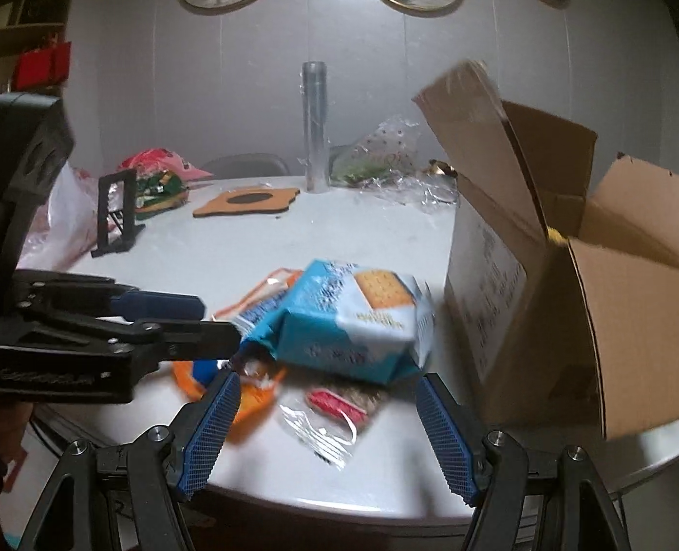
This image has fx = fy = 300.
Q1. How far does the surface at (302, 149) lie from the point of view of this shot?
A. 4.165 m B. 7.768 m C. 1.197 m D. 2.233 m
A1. C

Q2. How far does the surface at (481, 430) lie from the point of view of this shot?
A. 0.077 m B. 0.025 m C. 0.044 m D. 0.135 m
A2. A

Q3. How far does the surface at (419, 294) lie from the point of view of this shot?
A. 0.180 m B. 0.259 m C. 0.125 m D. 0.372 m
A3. A

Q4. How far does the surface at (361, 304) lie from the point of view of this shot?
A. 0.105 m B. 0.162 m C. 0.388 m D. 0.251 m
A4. B

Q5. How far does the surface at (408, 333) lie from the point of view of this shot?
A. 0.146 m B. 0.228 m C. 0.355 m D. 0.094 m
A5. A

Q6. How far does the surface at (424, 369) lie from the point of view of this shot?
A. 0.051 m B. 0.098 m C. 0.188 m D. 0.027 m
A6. C

